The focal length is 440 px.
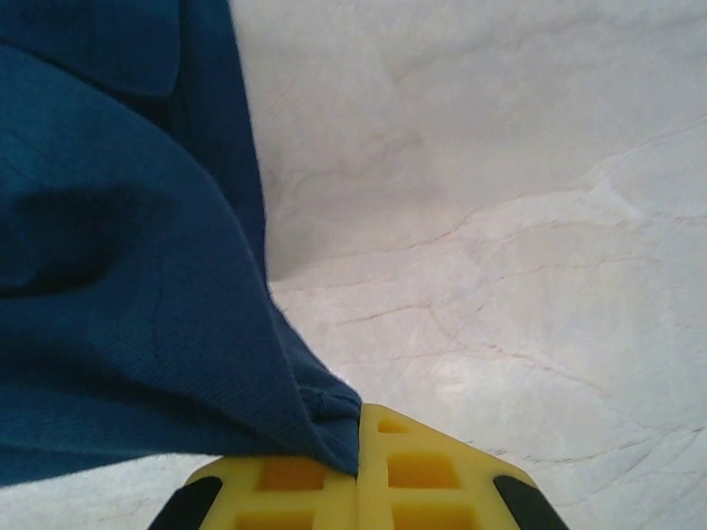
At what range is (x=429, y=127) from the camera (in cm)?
16.0

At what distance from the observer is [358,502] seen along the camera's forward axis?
5.8cm

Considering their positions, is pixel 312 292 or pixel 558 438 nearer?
pixel 312 292

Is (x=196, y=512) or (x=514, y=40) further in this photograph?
(x=514, y=40)

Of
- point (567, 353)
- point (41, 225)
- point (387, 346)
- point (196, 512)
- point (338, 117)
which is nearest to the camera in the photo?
point (196, 512)

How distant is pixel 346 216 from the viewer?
15.9 centimetres

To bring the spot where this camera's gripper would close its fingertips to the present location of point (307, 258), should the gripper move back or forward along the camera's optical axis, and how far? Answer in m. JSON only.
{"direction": "forward", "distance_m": 0.066}

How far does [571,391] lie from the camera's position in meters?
0.202

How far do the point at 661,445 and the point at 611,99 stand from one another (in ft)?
0.583

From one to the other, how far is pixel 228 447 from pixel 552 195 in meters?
0.158

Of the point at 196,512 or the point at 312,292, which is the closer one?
the point at 196,512

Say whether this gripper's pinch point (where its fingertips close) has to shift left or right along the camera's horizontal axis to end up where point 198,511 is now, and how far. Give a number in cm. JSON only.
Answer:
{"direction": "left", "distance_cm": 2.1}

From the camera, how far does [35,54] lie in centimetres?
12.2

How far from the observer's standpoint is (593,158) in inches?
7.04

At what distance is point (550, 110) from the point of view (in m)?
0.170

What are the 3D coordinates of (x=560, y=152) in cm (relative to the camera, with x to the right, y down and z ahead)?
(8.6, -4.6, 17.5)

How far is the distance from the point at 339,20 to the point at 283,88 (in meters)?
0.030

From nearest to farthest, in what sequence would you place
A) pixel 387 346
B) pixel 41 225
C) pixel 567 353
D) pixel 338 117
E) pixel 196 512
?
1. pixel 196 512
2. pixel 41 225
3. pixel 338 117
4. pixel 387 346
5. pixel 567 353

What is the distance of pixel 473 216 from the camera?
0.171 m

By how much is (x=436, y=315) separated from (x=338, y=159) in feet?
0.241

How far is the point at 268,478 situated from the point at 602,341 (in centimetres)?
18.5

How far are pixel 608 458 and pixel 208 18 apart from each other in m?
0.260

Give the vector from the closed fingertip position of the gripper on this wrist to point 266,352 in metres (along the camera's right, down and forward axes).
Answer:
(-0.018, -0.018, -0.006)

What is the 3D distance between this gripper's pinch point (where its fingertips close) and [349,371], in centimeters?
8.0

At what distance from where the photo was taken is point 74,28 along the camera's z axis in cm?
12.4

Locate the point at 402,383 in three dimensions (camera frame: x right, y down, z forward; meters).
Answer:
(0.022, 0.048, 0.179)

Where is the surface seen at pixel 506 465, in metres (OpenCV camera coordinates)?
(0.024, 0.031, 0.066)
